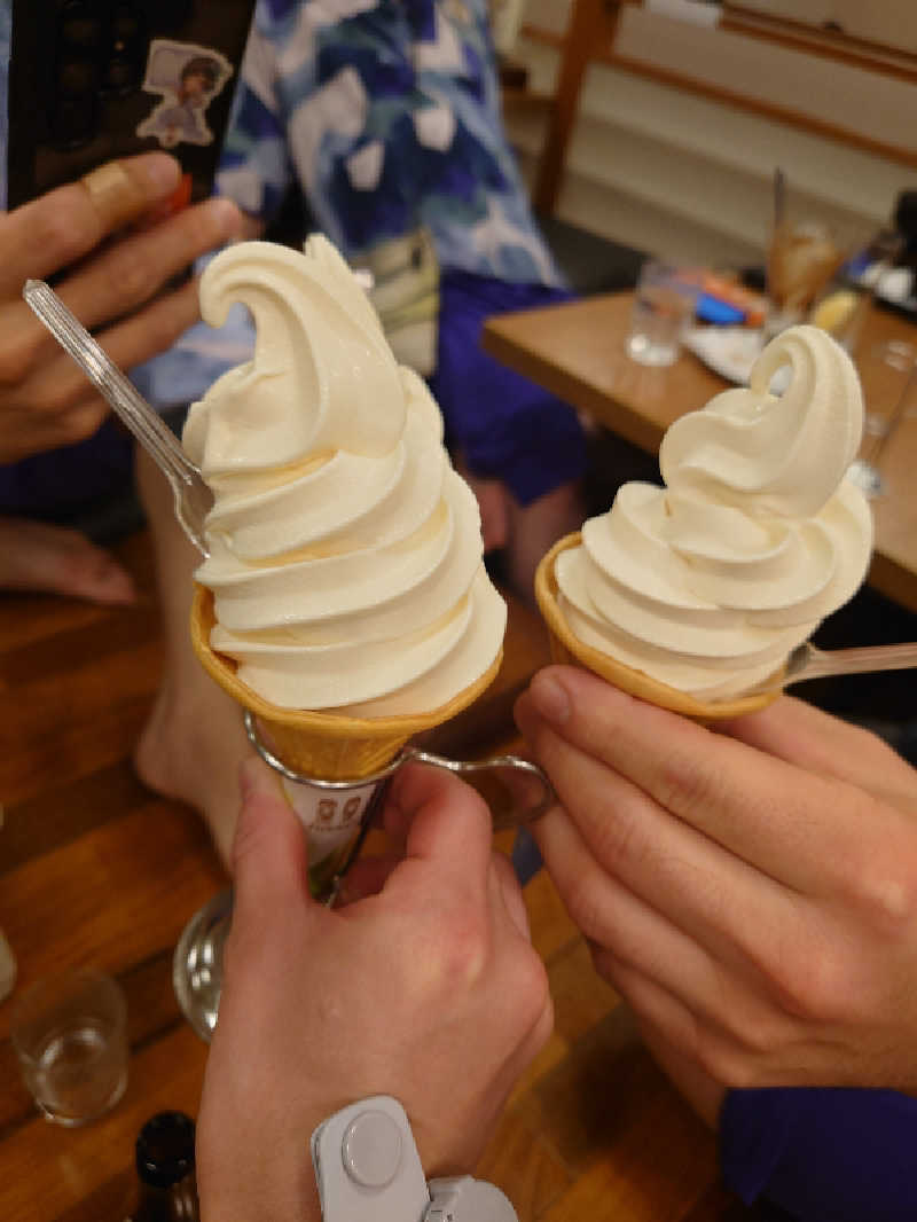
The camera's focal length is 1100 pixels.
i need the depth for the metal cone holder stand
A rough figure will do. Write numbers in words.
Thirty-six centimetres.
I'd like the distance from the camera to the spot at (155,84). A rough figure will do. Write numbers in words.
Thirty-nine centimetres.
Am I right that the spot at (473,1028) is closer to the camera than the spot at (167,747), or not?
Yes.
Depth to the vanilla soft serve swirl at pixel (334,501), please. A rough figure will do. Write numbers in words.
Twenty-nine centimetres.
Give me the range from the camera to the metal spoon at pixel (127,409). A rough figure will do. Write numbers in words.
Twenty-eight centimetres.
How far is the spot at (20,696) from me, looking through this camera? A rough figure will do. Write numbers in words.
Forty-three centimetres.
